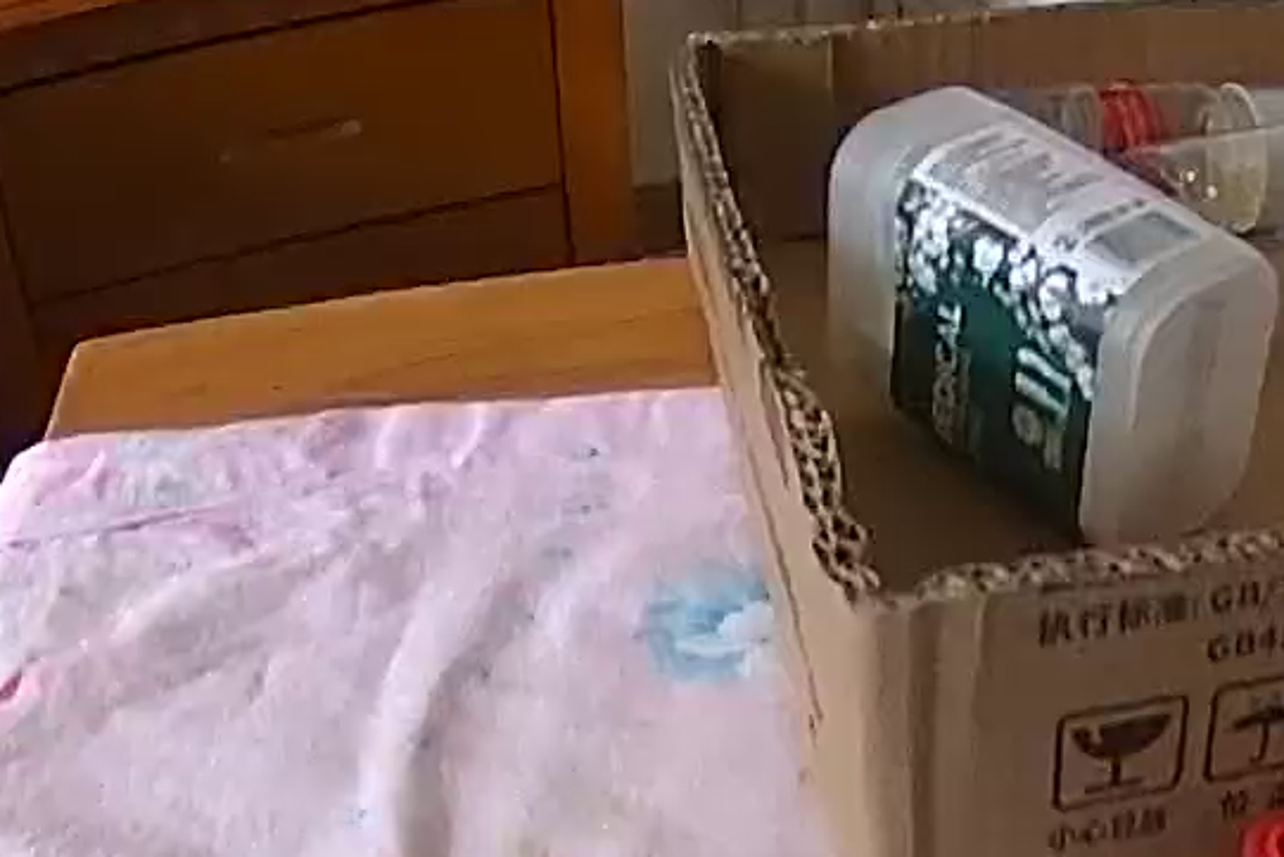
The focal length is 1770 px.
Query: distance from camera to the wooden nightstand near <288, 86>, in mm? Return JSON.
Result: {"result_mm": 1052}
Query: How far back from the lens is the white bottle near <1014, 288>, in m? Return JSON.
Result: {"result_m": 0.314}
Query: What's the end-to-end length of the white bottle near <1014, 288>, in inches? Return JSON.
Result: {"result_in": 3.8}
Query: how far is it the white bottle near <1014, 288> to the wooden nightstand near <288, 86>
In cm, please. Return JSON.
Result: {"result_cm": 88.6}
